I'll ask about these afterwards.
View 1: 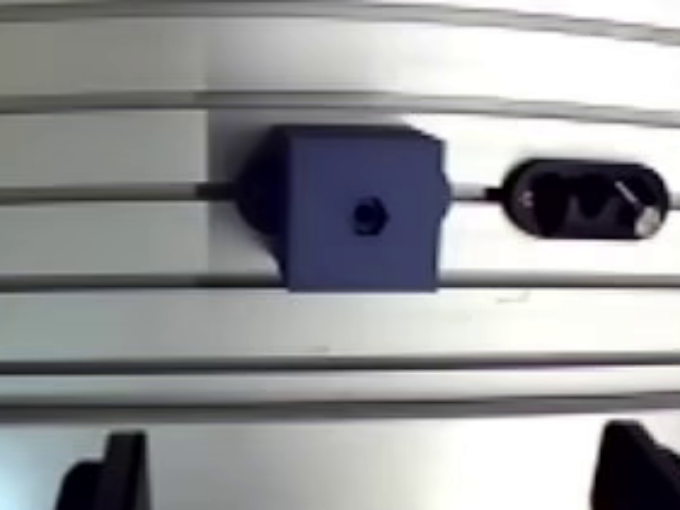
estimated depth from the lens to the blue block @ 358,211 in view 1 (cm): 45.2
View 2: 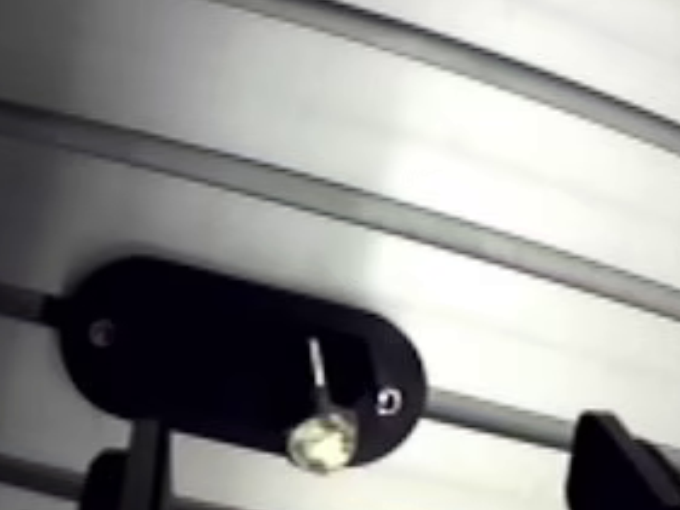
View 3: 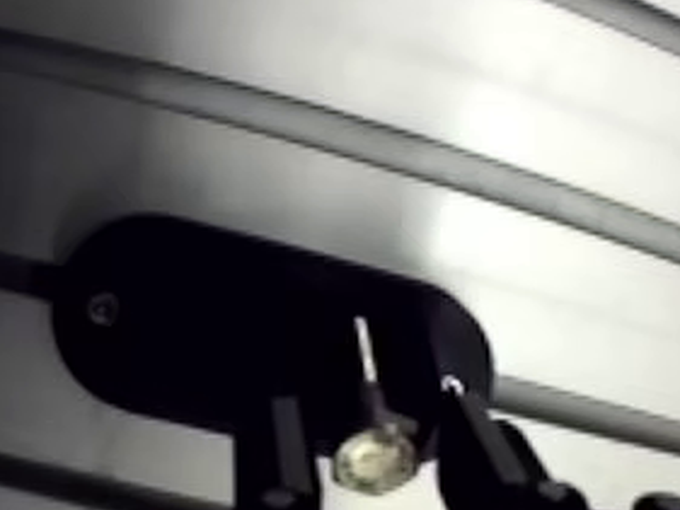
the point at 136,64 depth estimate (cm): 20.3
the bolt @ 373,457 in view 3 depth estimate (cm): 17.4
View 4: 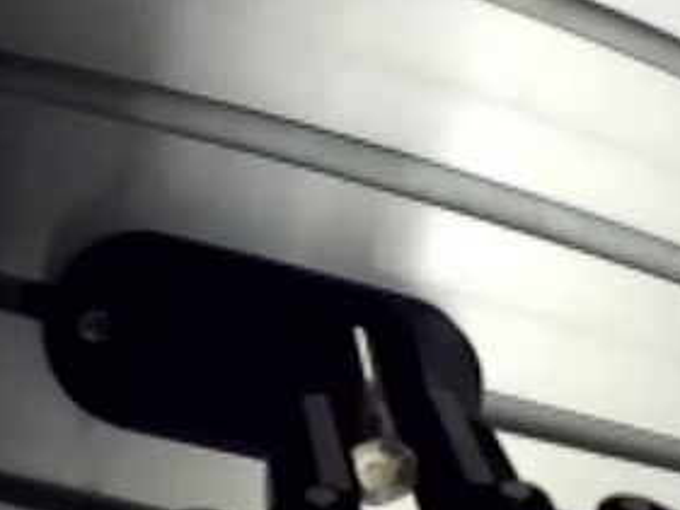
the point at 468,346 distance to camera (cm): 21.8
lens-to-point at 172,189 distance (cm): 20.6
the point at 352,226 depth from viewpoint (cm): 21.5
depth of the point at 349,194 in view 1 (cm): 43.8
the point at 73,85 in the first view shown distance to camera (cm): 47.2
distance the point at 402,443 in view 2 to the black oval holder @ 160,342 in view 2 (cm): 7.5
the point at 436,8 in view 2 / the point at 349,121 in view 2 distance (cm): 4.2
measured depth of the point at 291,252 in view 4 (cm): 21.3
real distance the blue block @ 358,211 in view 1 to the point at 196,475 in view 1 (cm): 18.9
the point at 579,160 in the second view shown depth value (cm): 27.2
